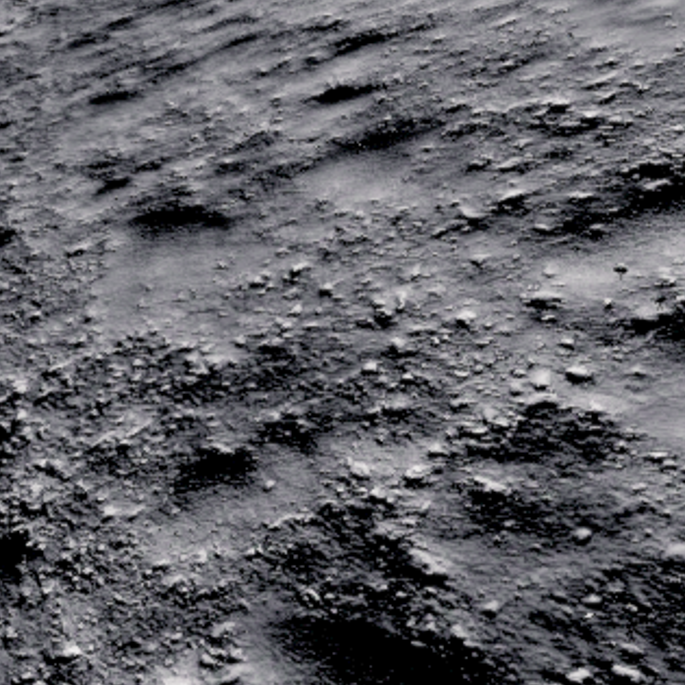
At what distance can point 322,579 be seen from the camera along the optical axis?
9.36 feet

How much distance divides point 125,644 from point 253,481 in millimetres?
927

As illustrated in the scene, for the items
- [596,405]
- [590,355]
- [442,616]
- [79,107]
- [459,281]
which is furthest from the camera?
[79,107]

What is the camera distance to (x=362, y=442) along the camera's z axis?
332 cm

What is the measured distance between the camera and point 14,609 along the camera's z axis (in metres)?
3.15

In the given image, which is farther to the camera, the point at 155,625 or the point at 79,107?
the point at 79,107

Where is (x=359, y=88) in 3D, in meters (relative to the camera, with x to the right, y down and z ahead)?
(0.10, -2.24, 6.30)

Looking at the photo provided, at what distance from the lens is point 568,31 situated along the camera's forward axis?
5.78 metres

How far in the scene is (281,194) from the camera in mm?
5304

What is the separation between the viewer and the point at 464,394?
3357 millimetres

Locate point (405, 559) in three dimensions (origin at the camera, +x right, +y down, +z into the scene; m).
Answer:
(0.22, 0.86, 2.83)

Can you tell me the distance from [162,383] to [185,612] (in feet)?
5.03

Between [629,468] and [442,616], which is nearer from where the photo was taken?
[442,616]

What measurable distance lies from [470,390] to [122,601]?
73.3 inches

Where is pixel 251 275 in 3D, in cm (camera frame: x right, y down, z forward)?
(-64, -45, 461)

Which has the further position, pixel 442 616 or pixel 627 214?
pixel 627 214

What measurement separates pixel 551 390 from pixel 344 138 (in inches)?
125

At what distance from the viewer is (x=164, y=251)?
17.2 ft

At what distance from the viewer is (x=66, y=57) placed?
1149 centimetres

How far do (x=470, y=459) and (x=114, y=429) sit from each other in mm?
2018

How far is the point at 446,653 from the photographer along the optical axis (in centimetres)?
253

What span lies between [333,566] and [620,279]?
1.93 meters

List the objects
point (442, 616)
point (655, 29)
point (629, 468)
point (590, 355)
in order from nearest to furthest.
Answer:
point (442, 616), point (629, 468), point (590, 355), point (655, 29)
